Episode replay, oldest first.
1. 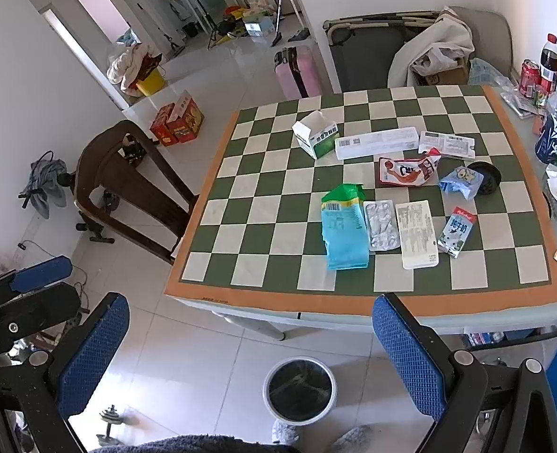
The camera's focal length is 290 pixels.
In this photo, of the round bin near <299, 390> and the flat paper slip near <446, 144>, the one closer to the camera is the flat paper slip.
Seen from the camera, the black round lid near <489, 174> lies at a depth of 51 cm.
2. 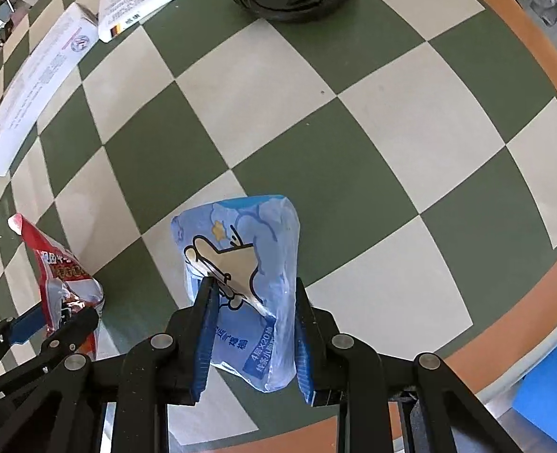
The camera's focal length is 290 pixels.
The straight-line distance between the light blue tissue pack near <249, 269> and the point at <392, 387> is 6 cm.
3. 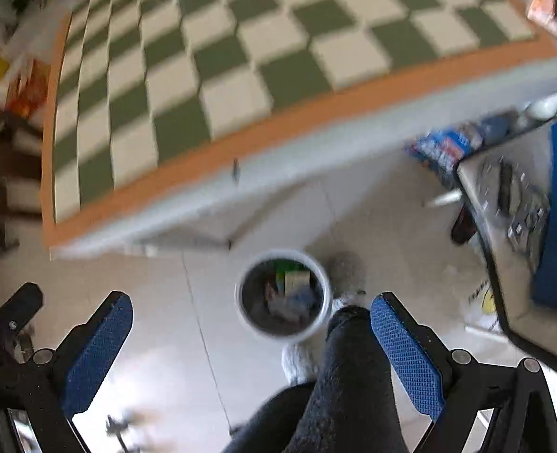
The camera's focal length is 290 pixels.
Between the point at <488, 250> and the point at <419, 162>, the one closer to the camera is the point at <488, 250>.
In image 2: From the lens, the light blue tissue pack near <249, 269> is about 10 cm away.
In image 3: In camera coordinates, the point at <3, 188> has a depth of 145 cm.
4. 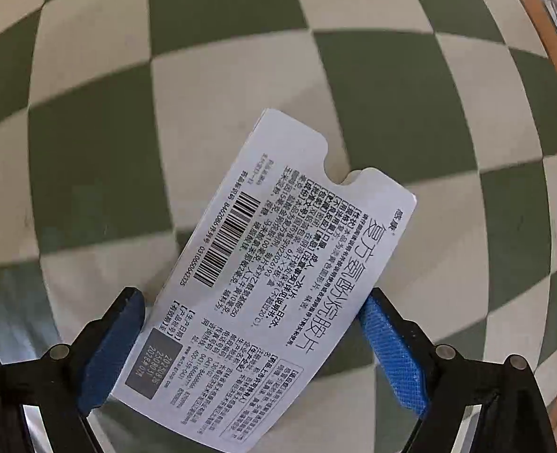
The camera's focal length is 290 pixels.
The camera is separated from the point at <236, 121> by 11 cm.
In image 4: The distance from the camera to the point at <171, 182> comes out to 10 cm.
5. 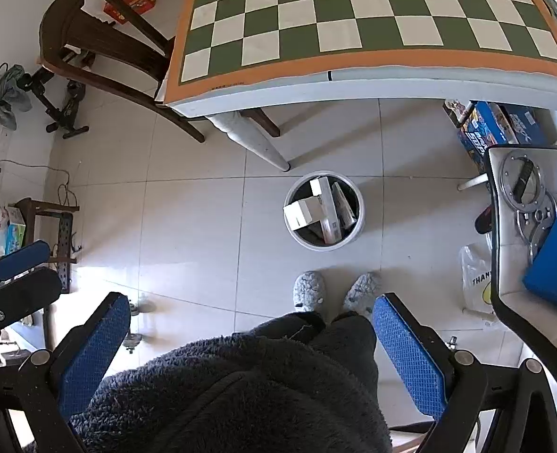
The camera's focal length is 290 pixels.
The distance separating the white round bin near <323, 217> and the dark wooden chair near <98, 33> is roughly 99 cm.
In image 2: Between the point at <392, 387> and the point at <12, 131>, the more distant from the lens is the point at <12, 131>.
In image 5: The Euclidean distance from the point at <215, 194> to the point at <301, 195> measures 50 cm.
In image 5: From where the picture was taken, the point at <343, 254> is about 111 cm away.
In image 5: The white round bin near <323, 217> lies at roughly 88 cm from the camera.
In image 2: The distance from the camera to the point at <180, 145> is 17 cm.
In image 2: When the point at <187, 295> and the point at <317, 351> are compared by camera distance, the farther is the point at <187, 295>.
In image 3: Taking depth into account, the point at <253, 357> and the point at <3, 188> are 215 cm apart.
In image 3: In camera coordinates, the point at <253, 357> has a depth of 98 cm.
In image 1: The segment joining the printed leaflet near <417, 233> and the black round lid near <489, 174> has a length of 23 cm.
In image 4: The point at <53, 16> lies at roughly 9 cm from the camera.
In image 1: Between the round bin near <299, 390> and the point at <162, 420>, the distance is 79 cm.
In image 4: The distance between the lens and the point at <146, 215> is 10 cm.
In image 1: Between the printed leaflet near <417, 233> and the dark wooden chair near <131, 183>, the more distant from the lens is the dark wooden chair.
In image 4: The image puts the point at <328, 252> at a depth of 11 cm.
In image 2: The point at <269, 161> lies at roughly 16 cm from the camera.
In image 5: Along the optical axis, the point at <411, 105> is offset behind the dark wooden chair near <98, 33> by 37 cm.
